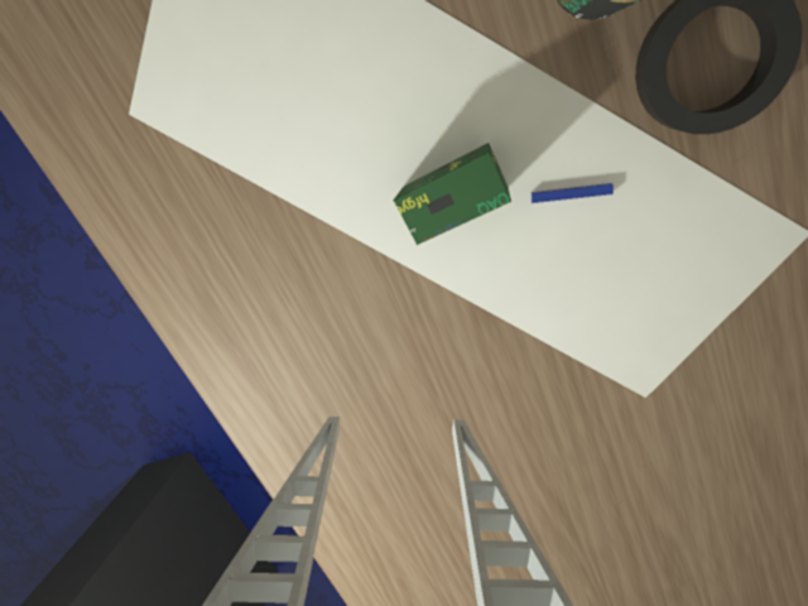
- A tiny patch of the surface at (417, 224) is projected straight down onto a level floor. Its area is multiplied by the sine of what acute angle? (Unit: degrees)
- Roughly 90 deg.
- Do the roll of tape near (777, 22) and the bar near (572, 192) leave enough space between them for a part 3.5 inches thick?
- No.
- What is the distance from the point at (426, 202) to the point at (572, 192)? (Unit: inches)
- Roughly 5.5 inches.
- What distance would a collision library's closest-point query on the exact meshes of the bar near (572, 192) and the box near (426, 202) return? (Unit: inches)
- Roughly 0.8 inches.
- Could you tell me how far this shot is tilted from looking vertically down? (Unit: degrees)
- Roughly 27 deg.
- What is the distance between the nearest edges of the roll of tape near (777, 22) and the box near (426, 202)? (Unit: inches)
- Roughly 5.0 inches.
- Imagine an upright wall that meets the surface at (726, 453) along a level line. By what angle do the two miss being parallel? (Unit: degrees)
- Roughly 90 deg.
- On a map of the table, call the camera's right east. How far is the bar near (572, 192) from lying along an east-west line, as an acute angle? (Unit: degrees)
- Roughly 9 deg.
